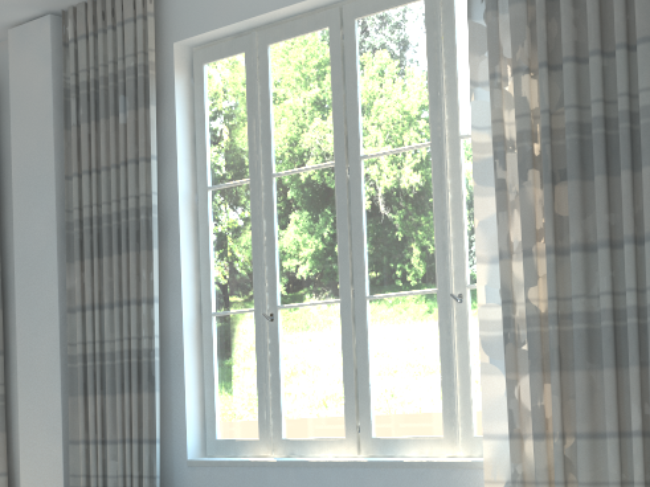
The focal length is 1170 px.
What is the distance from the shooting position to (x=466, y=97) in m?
4.74

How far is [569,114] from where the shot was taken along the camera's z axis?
13.7ft

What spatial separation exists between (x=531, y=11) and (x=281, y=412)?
83.3 inches

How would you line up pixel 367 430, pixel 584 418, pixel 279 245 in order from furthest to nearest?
pixel 279 245 > pixel 367 430 > pixel 584 418

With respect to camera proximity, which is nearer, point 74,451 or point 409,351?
point 409,351

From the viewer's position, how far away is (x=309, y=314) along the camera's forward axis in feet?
17.2

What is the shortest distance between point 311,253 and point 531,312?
135cm

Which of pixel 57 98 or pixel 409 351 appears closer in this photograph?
pixel 409 351

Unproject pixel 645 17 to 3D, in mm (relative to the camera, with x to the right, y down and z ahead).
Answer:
(1096, -774, 3996)

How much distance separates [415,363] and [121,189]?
1869 millimetres

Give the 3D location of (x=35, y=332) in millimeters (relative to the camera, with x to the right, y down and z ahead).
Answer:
(-1492, 470, 6260)

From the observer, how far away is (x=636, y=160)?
13.2ft

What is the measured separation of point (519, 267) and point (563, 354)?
0.38 metres

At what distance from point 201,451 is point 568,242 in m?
2.30

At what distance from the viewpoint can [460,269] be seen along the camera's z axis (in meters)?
4.70

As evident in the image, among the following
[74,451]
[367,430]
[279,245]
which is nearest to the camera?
[367,430]

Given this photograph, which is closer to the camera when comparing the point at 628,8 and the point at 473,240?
the point at 628,8

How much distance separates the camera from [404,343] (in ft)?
16.0

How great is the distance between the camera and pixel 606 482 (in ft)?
13.1

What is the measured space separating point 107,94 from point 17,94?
2.27 ft

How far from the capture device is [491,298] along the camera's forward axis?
14.4 ft

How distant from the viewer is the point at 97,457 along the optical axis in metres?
5.89

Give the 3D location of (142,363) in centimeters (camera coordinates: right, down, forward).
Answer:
(-86, 57, 567)
